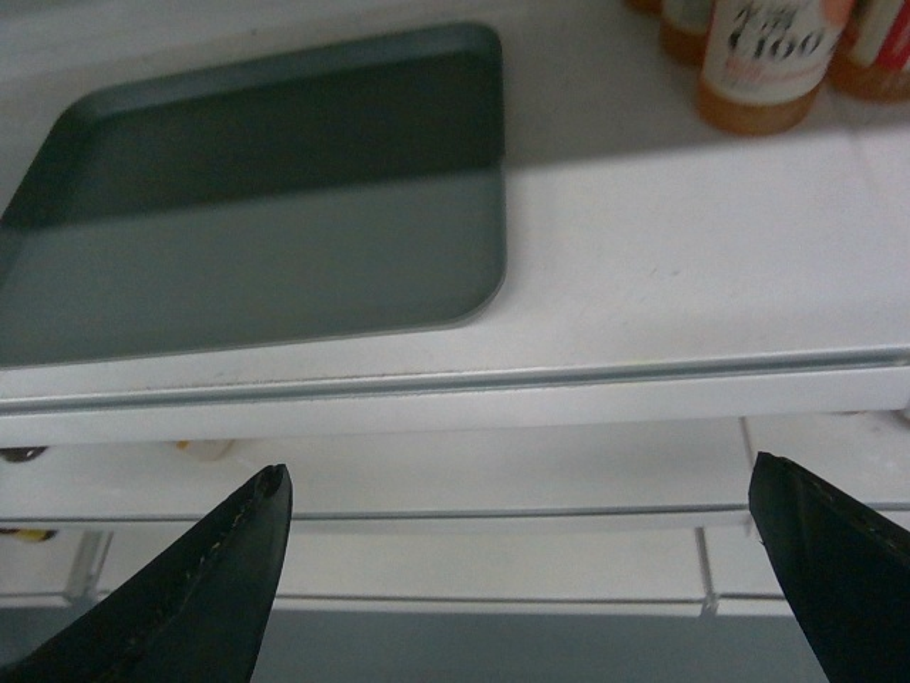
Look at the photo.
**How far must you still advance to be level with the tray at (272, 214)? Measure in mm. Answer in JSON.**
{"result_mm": 267}

